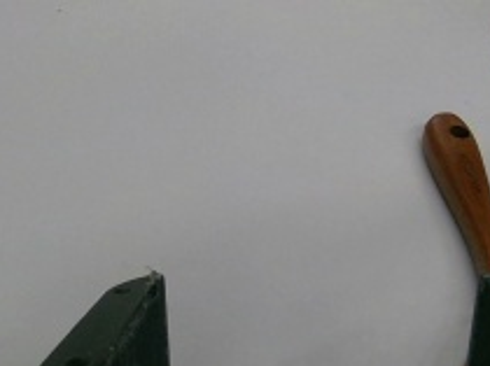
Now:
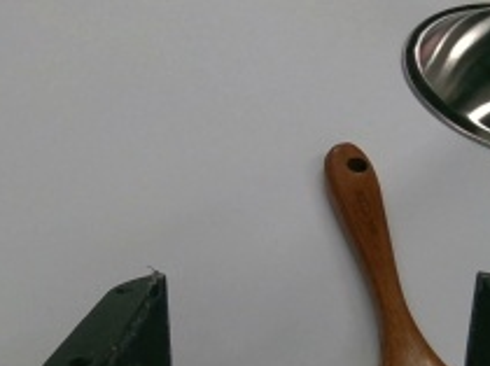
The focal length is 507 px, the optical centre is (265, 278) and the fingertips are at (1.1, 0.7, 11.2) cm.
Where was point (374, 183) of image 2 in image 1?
[475, 149]
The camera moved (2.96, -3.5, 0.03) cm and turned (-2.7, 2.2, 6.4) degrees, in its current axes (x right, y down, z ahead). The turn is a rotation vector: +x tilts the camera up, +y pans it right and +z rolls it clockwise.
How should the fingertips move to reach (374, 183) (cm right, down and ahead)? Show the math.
In image 1: (475, 149)
Lens distortion: small
Without the rotation = (475, 149) rotated by (2.7, -2.2, -6.4) degrees = (438, 104)
Parallax in y = 104 - 183 = -79 px
Pixels from centre = 104 - 278 = -174 px
Depth = (focal length * move down - pixels from centre * move ahead) / parallax = (507 * (-3.5) - (-174) * 0.03) / (-79) = (-1774.5 - (-5.22)) / (-79) = -1769.28 / (-79) = 22.4 cm
Right of the camera = (x - centre x) * depth / focal length = (374 - 265) * 22.4 / 507 = 4.8 cm
Down from the camera = (y - centre y) * depth / focal length = (183 - 278) * 22.4 / 507 = -4.2 cm
Offset = (right, down, depth) - fingertips = (4.8, -4.2, 22.4) - (1.1, 0.7, 11.2) = (3.7, -4.9, 11.2) cm
Between the fingers? no
